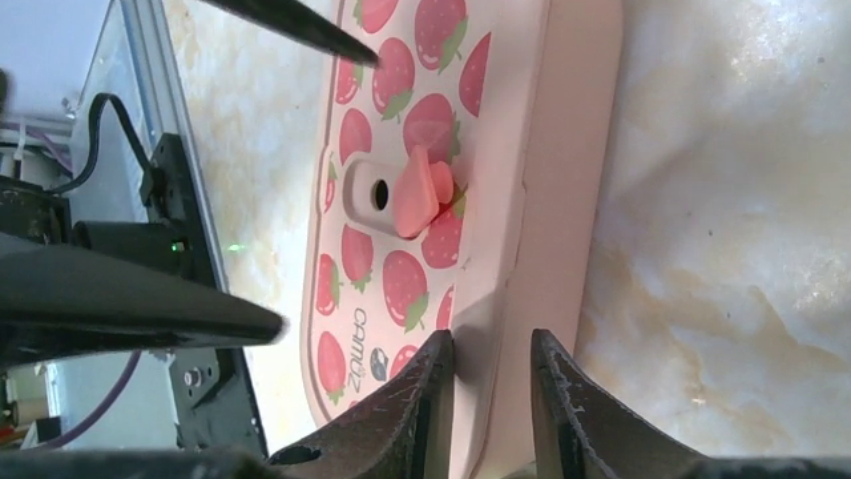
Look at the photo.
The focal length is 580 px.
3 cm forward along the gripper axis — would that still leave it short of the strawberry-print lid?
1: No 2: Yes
2
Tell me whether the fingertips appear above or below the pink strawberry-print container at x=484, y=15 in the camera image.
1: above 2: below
2
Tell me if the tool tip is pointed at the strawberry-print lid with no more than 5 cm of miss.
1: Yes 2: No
1
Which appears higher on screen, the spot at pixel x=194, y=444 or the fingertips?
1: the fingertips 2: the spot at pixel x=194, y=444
1
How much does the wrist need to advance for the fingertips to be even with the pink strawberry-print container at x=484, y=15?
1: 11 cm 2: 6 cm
2
